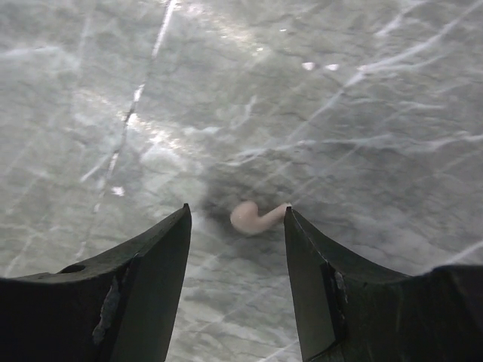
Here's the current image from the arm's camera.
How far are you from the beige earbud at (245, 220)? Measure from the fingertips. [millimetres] The gap is 13 mm.
